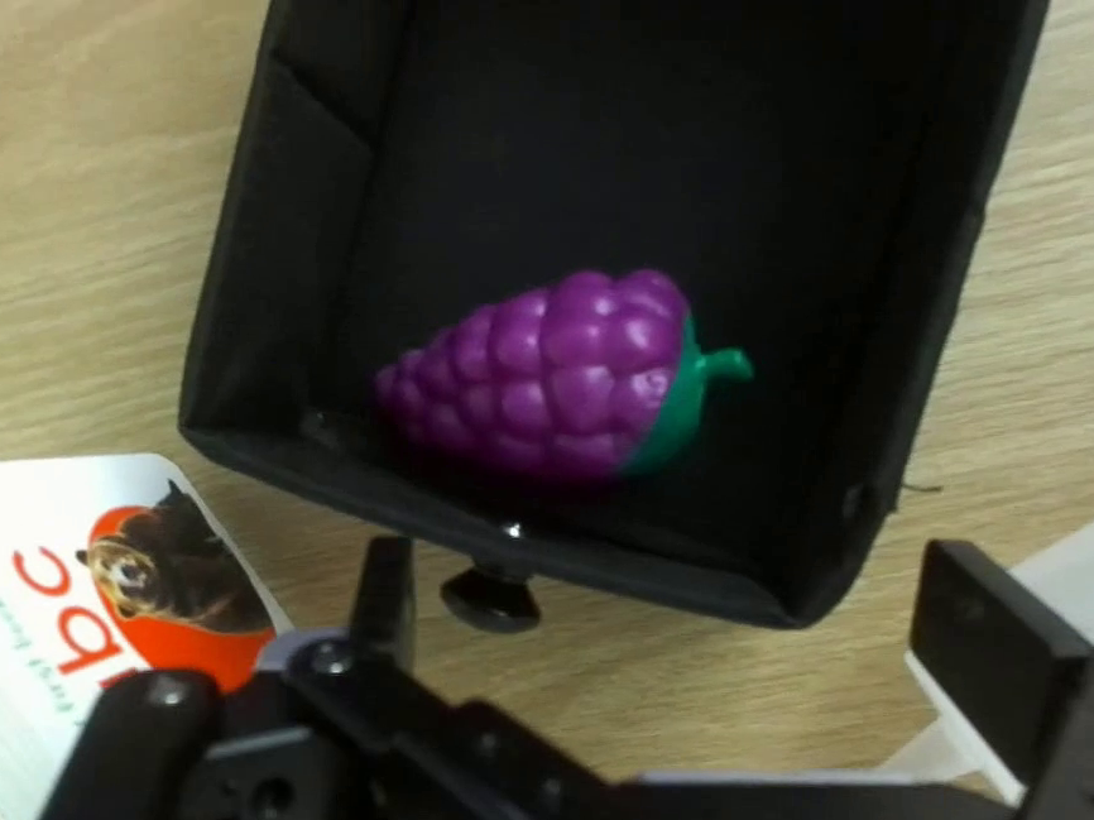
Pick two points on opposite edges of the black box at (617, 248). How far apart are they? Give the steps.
Real span ≈ 14.1 cm
Endpoints: (234, 159), (950, 326)
Span in pixels = √((950 - 234)² + (326 - 159)²) = 735 px
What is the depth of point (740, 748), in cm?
23.1
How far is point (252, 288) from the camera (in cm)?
20.4
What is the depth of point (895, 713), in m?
0.223
